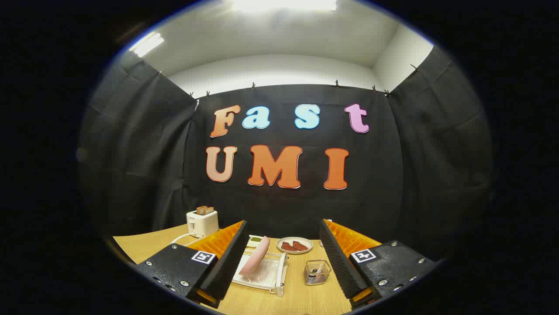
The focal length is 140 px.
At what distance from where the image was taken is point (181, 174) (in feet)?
3.124

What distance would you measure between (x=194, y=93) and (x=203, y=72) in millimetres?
576

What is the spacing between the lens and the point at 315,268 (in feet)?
1.339

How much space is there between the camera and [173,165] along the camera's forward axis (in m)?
0.893

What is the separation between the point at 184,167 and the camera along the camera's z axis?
99.5 cm

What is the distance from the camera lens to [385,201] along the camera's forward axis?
73.9cm

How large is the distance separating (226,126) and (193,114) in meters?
0.480

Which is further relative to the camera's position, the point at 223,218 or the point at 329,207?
the point at 223,218

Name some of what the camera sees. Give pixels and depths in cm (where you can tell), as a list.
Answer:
- white plate (295, 245): 62.8 cm
- small wire basket (317, 272)
- white toaster (202, 222): 57.3 cm
- white dish rack (262, 275)

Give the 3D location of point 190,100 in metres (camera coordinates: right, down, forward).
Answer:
(-0.918, -0.700, 1.049)

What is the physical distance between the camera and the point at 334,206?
796 millimetres

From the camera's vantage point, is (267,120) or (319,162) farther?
(267,120)

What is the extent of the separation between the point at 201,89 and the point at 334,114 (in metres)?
1.554

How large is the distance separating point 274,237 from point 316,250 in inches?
12.71

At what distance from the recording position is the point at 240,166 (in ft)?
3.081

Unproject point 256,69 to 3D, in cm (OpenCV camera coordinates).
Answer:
(-30.9, -121.6, 126.3)

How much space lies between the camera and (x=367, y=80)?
1065 millimetres

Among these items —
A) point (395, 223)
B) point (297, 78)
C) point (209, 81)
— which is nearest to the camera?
point (395, 223)
